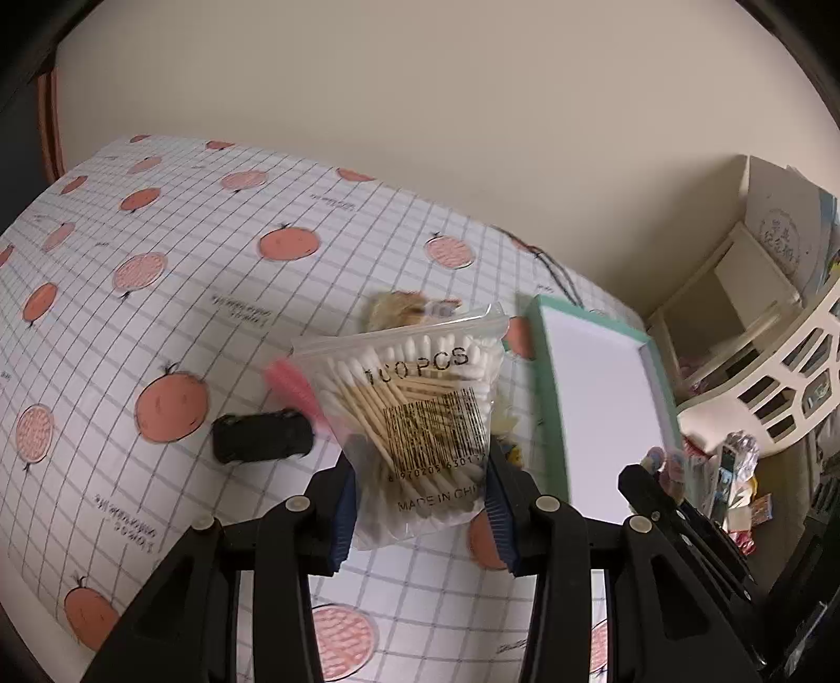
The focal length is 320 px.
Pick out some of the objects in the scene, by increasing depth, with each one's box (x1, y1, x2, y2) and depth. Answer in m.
- black plastic object: [212, 409, 314, 464]; 0.199 m
- pink plastic object: [265, 358, 329, 432]; 0.220 m
- white tray with green rim: [528, 295, 681, 523]; 0.340 m

